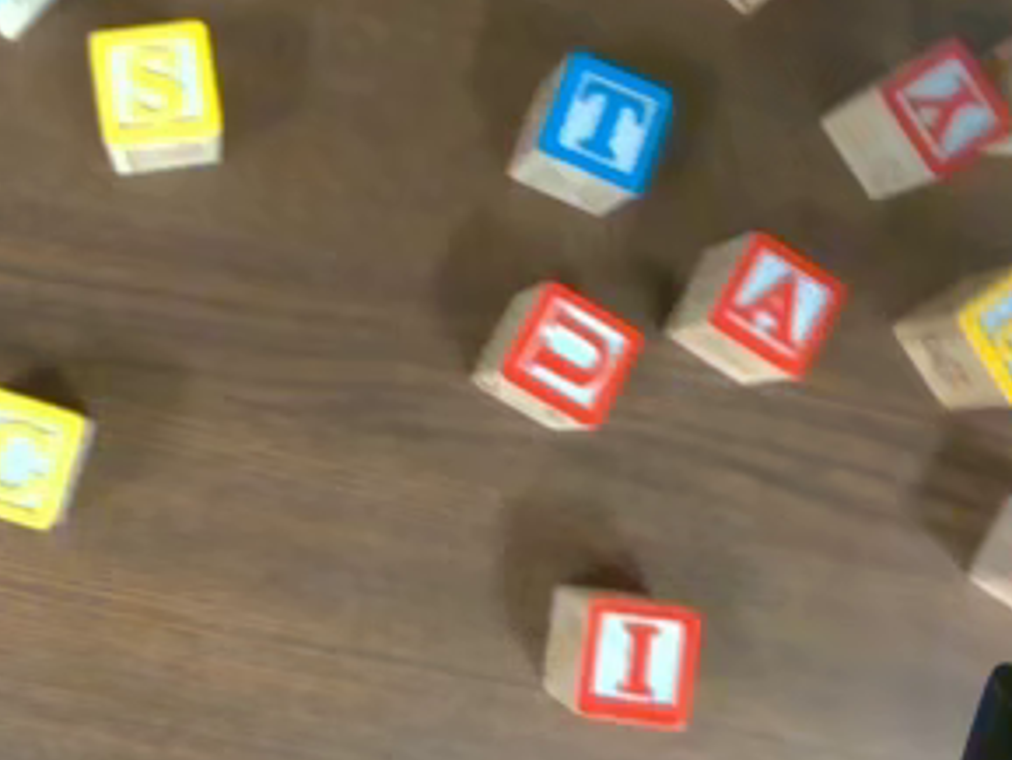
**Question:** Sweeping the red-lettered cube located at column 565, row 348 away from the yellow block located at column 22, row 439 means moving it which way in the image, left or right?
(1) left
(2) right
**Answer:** 2

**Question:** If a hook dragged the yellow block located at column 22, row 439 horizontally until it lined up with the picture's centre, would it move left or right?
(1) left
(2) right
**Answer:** 2

